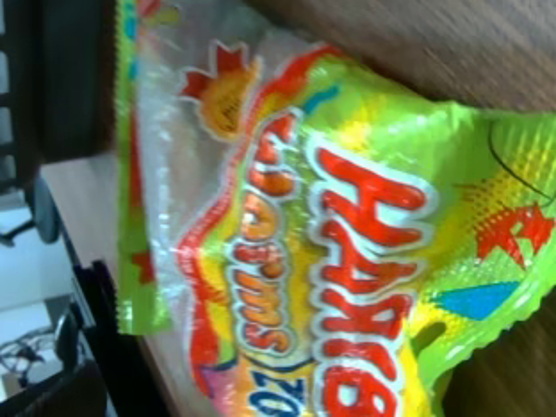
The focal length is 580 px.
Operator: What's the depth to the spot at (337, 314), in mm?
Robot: 137
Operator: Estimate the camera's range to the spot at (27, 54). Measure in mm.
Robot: 304
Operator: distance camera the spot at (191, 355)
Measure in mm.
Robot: 165
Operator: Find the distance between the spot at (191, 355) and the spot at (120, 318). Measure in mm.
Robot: 74
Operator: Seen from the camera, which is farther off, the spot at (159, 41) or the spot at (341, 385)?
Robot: spot at (159, 41)
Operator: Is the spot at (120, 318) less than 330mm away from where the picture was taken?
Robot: Yes.
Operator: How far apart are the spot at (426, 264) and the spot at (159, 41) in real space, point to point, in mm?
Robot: 105
